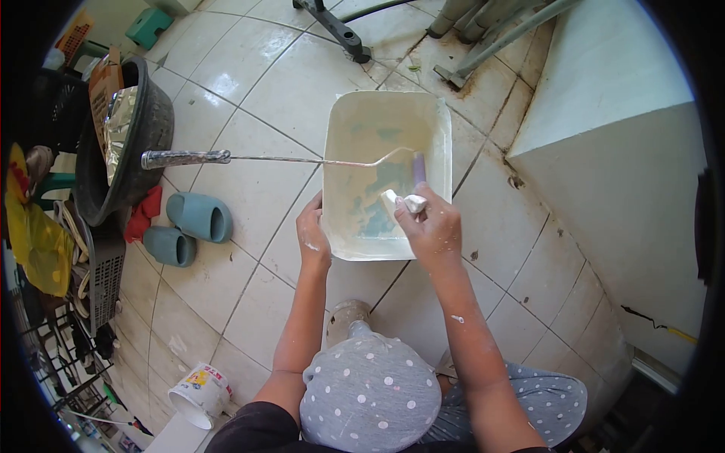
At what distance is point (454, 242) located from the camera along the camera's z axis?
28.3 cm

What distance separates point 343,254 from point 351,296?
0.172 metres

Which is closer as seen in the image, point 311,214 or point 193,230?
point 311,214

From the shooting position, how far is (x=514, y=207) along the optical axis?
526mm

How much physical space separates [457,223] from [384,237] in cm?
25.8

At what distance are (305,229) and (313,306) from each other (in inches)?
4.94

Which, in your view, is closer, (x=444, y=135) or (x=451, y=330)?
(x=451, y=330)

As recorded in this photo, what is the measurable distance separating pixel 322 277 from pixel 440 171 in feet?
0.954

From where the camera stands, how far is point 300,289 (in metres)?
0.356

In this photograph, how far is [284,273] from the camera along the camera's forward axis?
54.8 cm

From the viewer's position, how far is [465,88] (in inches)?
19.67

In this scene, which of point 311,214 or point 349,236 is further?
point 349,236

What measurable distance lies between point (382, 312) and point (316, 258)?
0.292 meters

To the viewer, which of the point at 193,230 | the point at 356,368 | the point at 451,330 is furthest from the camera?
the point at 193,230

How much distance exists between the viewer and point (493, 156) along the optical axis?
51.5 cm

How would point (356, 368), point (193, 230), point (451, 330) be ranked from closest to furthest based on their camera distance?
point (356, 368) < point (451, 330) < point (193, 230)

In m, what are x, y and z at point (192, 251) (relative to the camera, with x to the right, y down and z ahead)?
(-0.479, 0.073, 0.539)

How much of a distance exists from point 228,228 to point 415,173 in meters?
0.469

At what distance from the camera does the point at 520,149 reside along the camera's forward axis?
1.449 feet

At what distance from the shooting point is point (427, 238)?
0.936 feet

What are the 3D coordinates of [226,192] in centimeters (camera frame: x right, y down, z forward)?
(-35.1, -8.9, 54.0)

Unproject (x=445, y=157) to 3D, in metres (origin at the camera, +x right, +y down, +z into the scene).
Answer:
(0.159, -0.126, 0.395)

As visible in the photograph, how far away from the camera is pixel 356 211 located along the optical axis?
52.8cm
